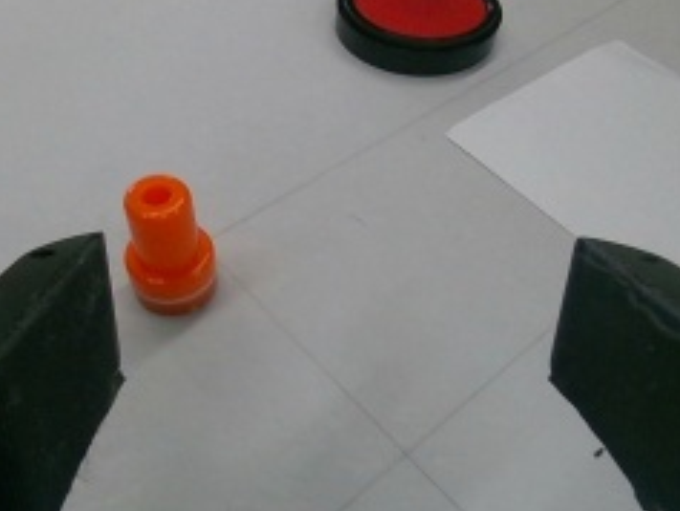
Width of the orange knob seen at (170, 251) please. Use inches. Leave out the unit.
0.9

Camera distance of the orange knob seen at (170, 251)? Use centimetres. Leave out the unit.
16.9

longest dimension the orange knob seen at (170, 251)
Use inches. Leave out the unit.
1.5

